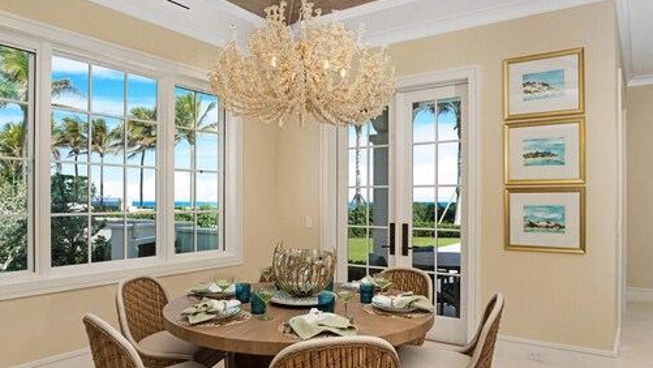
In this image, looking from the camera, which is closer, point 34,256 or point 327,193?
point 34,256

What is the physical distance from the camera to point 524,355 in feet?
11.6

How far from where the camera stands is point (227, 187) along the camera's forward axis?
4542mm

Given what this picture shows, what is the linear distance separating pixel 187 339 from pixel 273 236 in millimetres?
3024

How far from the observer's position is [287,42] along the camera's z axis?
263 cm

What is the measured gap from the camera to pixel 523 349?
3.54 metres

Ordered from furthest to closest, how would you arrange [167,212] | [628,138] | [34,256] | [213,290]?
[628,138] > [167,212] > [34,256] > [213,290]

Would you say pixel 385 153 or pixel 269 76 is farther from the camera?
pixel 385 153

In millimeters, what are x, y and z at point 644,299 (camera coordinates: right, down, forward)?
(4096, 1483, 5631)

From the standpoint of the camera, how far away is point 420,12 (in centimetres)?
398

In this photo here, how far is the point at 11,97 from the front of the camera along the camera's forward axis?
3.13 meters

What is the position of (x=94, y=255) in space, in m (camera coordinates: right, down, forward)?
(-1.79, 0.55, 3.55)

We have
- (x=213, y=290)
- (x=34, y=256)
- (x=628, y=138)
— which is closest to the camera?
(x=213, y=290)

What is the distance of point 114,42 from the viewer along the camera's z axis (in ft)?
11.7

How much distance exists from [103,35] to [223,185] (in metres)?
1.67

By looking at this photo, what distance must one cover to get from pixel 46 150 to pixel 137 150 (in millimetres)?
736

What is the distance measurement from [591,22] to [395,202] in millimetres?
2116

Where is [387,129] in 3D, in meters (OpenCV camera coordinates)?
(0.60, -0.52, 4.36)

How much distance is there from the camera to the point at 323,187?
4.68 meters

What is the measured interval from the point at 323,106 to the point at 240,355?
1456 mm

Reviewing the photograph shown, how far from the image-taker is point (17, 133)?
316 centimetres

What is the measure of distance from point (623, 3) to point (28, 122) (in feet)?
14.8

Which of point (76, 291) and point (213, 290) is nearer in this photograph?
point (213, 290)
